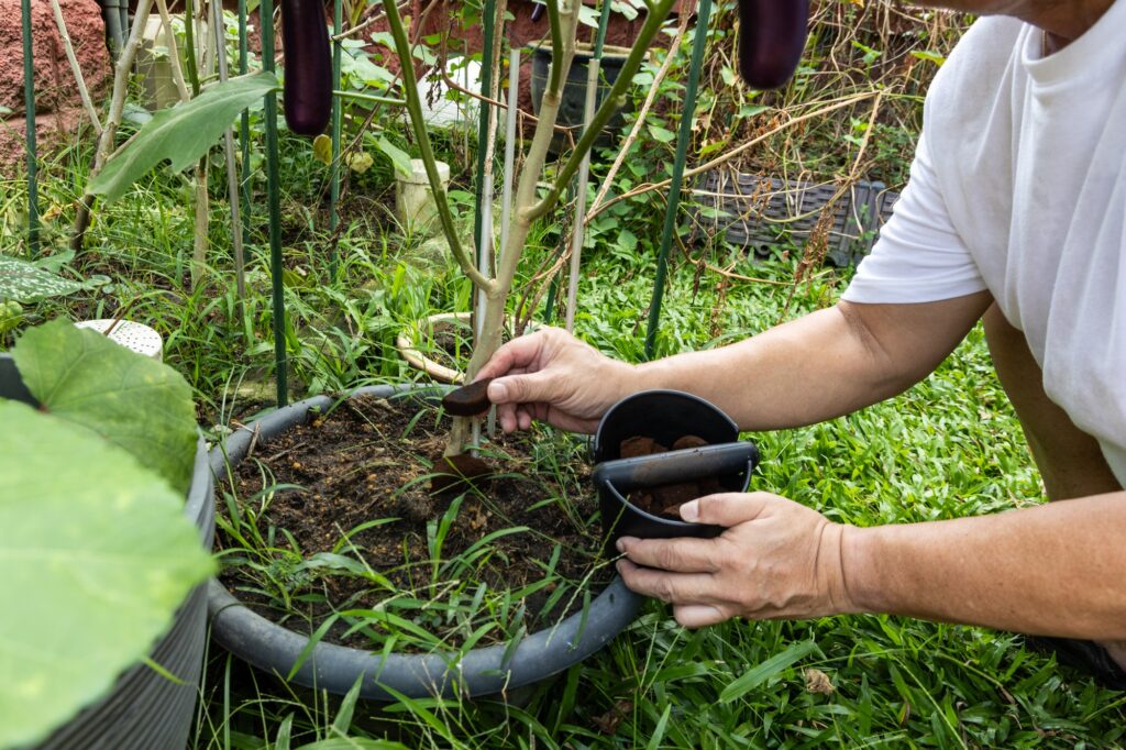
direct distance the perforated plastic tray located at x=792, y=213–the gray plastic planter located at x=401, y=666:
67.1 inches
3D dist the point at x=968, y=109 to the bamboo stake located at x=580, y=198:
16.0 inches
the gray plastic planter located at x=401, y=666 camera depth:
44.1 inches
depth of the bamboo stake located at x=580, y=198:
54.9 inches
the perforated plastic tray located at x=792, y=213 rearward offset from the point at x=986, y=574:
58.4 inches
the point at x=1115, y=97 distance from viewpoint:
45.3 inches
